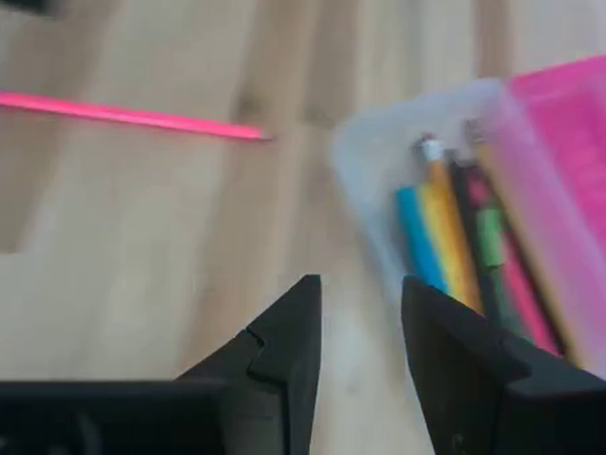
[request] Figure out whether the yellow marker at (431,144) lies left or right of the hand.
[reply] right
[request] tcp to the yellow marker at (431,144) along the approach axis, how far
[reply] 19.2 centimetres
